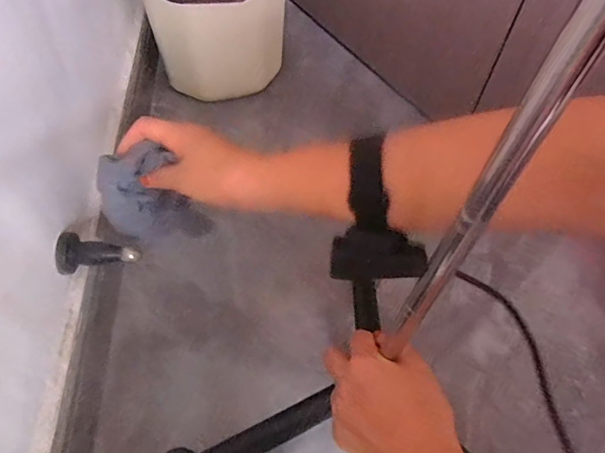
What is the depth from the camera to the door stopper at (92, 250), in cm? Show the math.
Edge pixels: (57, 237), (138, 258)
Physical size parallel to the image plane ≈ 8.4 cm
Apparent size = √((138 − 57)² + (258 − 237)²) = 84 px
Focal length ≈ 480 px
Distance = focal length × physical size / apparent size = 480 × 8.4 / 84 = 48.0 cm
